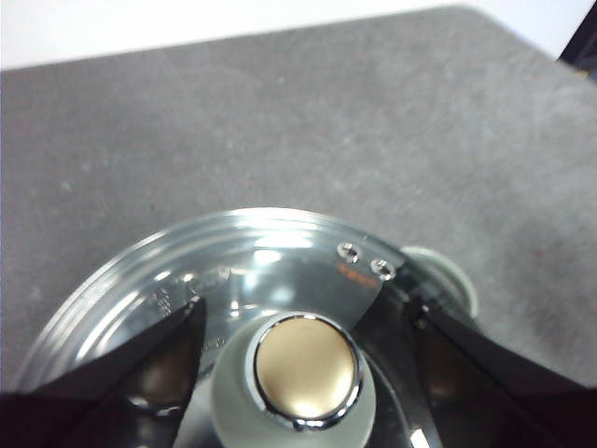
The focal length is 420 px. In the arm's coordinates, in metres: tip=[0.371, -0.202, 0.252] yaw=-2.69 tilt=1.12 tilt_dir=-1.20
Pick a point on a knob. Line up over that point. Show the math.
Knob: at (304, 368)
Where the gripper would land: (289, 365)
Gap right in the image ≈ 0.005 m
Gap up in the image ≈ 0.000 m
Image right, in the arm's axes = (cos(yaw), sin(yaw)) = (cos(-2.69), sin(-2.69)) = (-0.900, -0.436)
Image up, in the arm's axes = (-sin(yaw), cos(yaw)) = (0.436, -0.900)
Move = gap right · image right + gap up · image up = 0.005 · (-0.900, -0.436) + 0.000 · (0.436, -0.900) = (-0.005, -0.002) m
New position = tip + move = (0.371, -0.202) + (-0.005, -0.002) = (0.366, -0.204) m
Distance to move = √((-0.005)² + (-0.002)²) = 0.005 m
Already lined up (within 0.02 m)? 0.005 < 0.02, so yes
